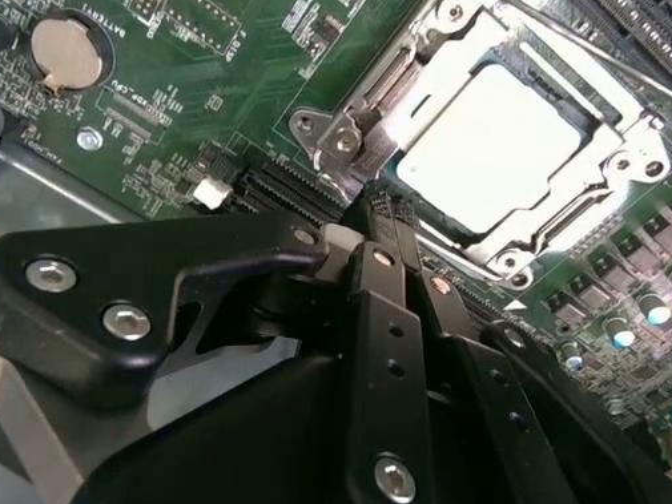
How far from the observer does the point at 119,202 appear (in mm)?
182

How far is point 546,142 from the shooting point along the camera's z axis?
0.499 feet

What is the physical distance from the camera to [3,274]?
0.222 feet

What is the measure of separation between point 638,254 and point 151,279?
15.9cm

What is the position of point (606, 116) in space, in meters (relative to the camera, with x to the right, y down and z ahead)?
(0.079, -0.040, 0.153)

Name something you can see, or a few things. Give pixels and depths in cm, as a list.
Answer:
- thin metal lever rod (652, 81): 14.7 cm
- silvery cpu cover (441, 64): 14.2 cm
- coin battery (63, 52): 14.8 cm

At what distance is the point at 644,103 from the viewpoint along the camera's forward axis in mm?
150

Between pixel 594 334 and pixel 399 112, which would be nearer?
pixel 399 112

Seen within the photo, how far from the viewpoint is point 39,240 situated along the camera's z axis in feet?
0.248

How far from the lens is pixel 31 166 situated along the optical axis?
0.557ft

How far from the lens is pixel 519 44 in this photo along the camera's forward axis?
0.463 ft

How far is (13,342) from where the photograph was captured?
0.067 m

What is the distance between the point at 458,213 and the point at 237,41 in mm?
83

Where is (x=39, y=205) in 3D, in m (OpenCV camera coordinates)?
(-0.092, -0.014, 0.164)

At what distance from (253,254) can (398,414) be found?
0.041m

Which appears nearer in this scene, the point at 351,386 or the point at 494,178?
the point at 351,386

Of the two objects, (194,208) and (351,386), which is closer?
(351,386)

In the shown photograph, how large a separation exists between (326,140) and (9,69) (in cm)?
9.7
